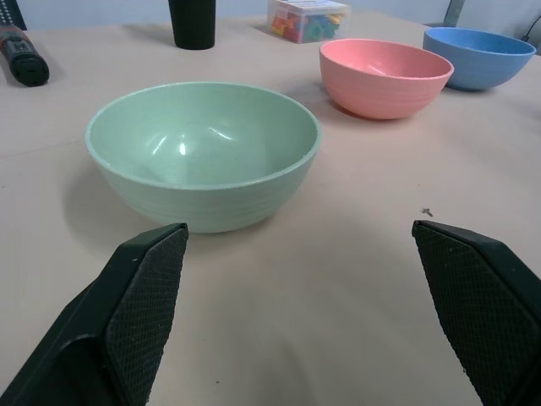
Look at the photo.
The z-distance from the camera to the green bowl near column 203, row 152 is 265 millimetres.
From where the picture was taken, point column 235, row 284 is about 182 millimetres away.
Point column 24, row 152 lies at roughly 270 millimetres from the camera.
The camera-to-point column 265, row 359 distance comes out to 152 millimetres.
